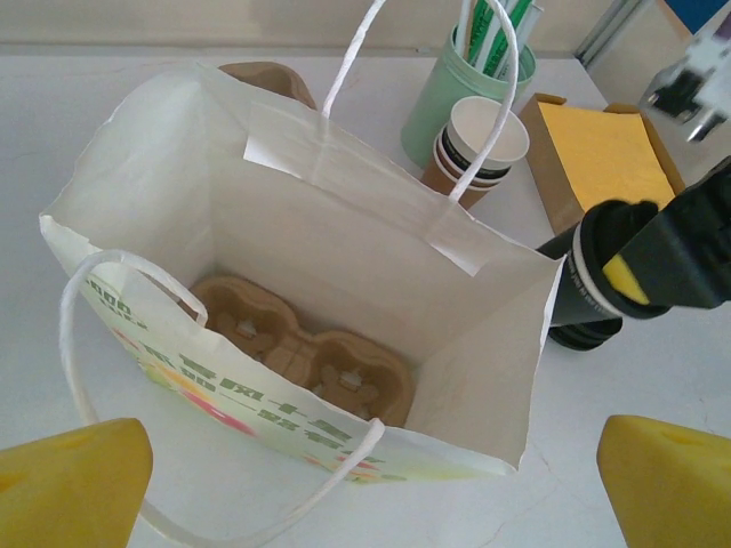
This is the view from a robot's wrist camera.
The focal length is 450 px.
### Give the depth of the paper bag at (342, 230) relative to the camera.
That's 0.292 meters.

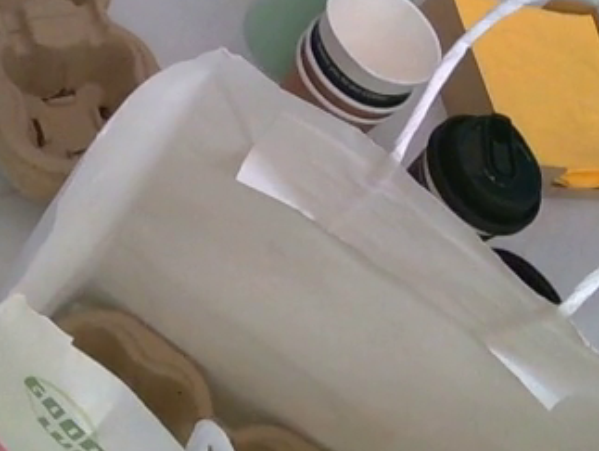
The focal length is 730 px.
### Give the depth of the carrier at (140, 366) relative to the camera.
That's 0.405 meters.

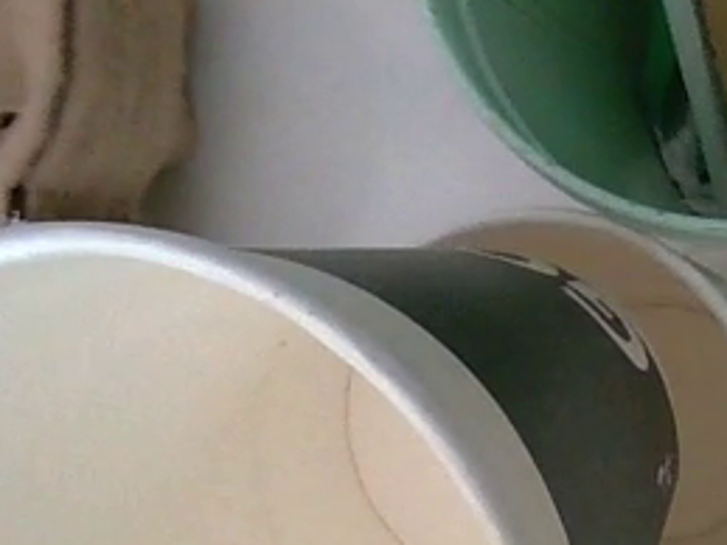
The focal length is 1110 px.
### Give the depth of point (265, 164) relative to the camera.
That's 0.366 meters.

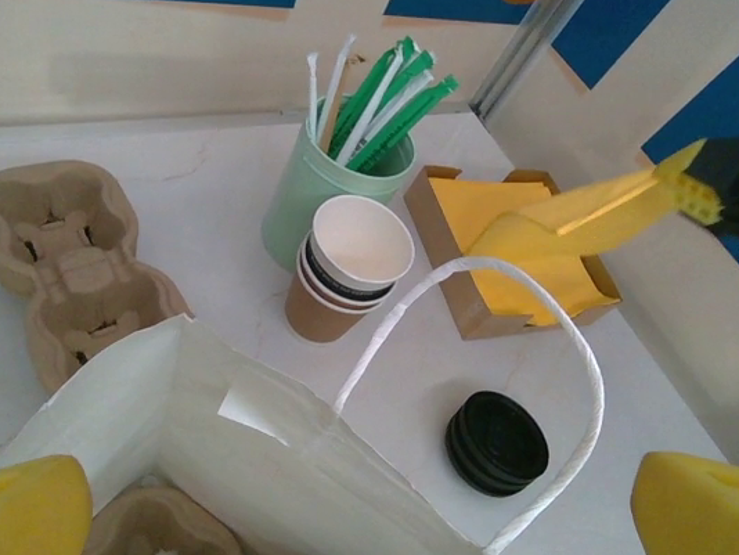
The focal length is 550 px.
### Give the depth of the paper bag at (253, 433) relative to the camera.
That's 0.252 meters.

